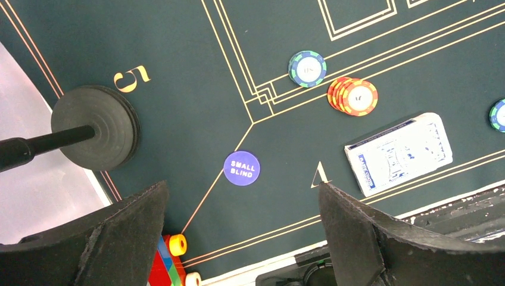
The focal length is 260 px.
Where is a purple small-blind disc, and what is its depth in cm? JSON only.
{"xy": [240, 168], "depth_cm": 33.5}
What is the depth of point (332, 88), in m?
0.307
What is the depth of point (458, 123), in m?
0.315
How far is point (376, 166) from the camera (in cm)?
31.1
